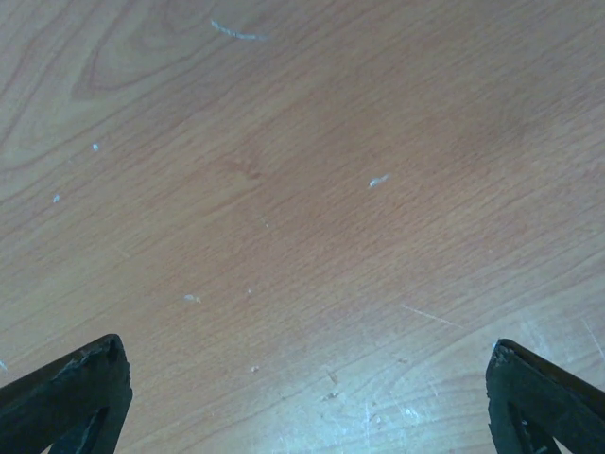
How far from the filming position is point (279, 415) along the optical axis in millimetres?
182

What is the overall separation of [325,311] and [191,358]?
0.074 meters

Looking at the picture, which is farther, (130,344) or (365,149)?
(130,344)

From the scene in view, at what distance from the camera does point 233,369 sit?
0.182 m

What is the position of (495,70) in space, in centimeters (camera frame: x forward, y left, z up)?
(14.0, -7.4, 5.9)

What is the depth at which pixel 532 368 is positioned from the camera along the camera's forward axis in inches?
3.01

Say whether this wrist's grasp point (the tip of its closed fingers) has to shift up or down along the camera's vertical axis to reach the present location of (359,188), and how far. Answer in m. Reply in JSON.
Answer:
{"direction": "up", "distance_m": 0.048}

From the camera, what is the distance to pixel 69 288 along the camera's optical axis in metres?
0.192

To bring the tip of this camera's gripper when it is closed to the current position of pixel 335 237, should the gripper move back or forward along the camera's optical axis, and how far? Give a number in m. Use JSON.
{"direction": "forward", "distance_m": 0.067}

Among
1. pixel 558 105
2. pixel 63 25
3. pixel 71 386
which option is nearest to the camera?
pixel 71 386

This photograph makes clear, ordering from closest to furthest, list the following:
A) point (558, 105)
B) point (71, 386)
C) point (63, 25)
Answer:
point (71, 386)
point (558, 105)
point (63, 25)

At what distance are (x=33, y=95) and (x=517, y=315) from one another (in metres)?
0.243

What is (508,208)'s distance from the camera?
0.147 metres

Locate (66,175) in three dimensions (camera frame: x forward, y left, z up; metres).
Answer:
(0.181, 0.116, 0.025)

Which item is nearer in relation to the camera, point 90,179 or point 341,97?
point 341,97

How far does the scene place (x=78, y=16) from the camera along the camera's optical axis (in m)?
0.166

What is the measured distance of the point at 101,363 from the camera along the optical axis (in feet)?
0.274

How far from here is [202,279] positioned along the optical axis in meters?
0.177

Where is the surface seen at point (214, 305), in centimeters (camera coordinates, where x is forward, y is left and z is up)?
(17.8, 4.2, -3.8)

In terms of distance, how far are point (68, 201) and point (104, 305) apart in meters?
0.056

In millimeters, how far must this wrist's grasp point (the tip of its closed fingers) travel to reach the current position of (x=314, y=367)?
86

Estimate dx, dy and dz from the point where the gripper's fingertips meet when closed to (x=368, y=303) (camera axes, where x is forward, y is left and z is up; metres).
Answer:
(0.069, -0.028, -0.002)

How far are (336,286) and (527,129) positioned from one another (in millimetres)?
99

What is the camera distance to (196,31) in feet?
0.517

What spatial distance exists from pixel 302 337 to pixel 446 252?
75 mm

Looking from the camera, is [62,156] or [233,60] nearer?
[233,60]

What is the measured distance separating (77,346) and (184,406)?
6.7 cm
